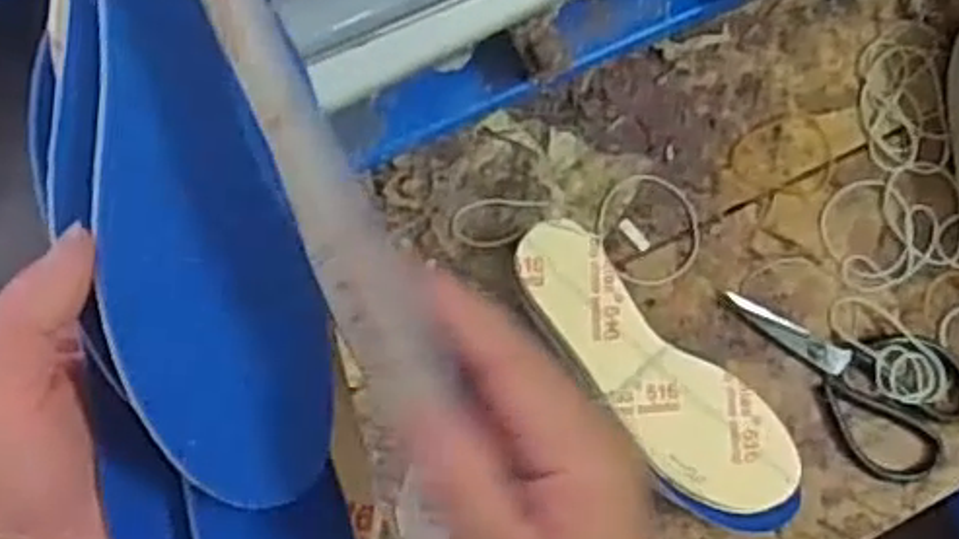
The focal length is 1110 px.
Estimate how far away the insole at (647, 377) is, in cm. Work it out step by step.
Edges: (515, 246), (790, 521)
Actual span ≈ 23.1 cm
Apparent span = √((790 − 515)² + (521 − 246)²) = 389 px
Distance = focal length × actual span ÷ apparent span = 1110 × 23.1 ÷ 389 = 65.9 cm
